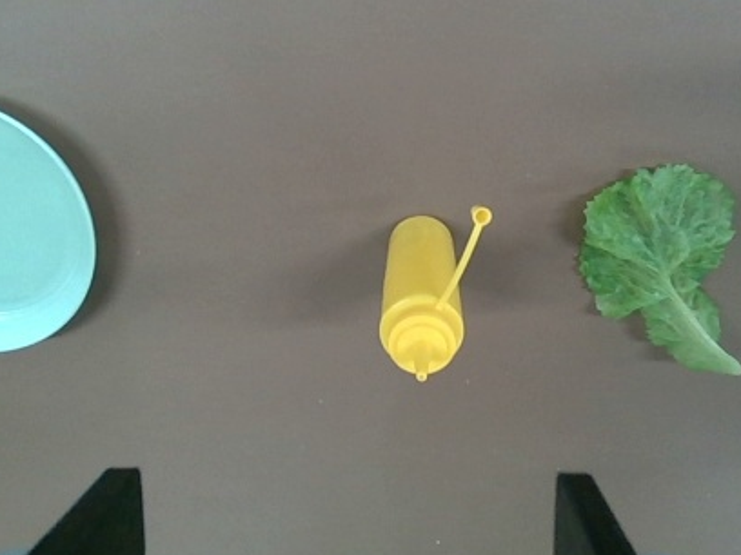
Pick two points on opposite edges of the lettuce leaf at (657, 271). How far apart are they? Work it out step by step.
Physical size ≈ 9.7 cm
Edge pixels: (582, 274), (714, 269)
Size in pixels = √((714 - 582)² + (274 - 269)²) = 132 px
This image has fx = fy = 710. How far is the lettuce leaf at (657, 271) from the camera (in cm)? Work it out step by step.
Distance = focal length × physical size / size in pixels = 710 × 9.7 / 132 = 52.2 cm
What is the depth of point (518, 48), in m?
0.47
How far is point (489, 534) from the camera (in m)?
0.62
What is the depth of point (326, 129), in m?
0.49
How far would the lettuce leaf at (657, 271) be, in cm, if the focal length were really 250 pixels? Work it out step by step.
Distance = focal length × physical size / size in pixels = 250 × 9.7 / 132 = 18.4 cm
